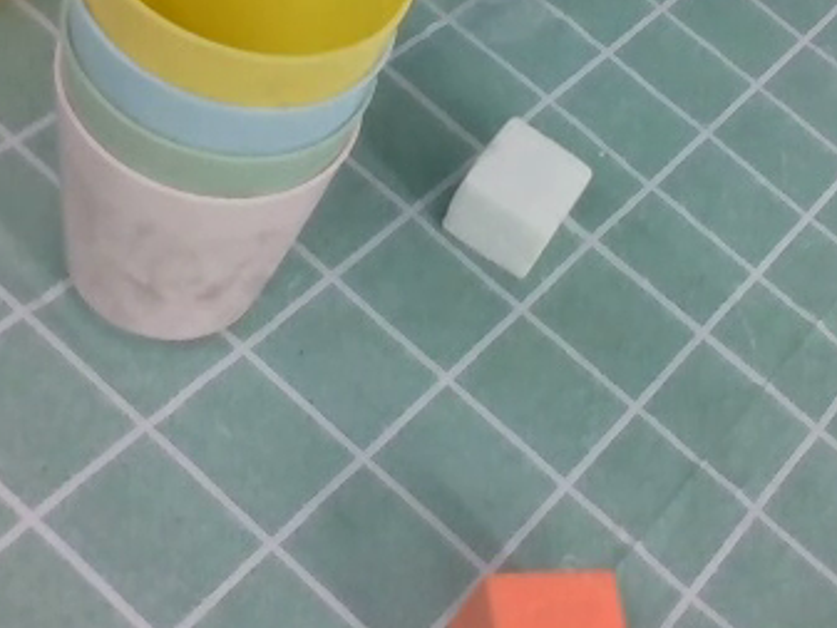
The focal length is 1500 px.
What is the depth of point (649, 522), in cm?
47.4
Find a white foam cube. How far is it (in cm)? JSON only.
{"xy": [522, 182], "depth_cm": 48.7}
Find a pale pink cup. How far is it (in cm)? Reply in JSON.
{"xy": [165, 261], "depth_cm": 40.9}
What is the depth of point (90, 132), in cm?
37.0
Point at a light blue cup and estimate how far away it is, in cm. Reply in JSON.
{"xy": [209, 125], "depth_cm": 35.3}
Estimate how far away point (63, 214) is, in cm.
42.7
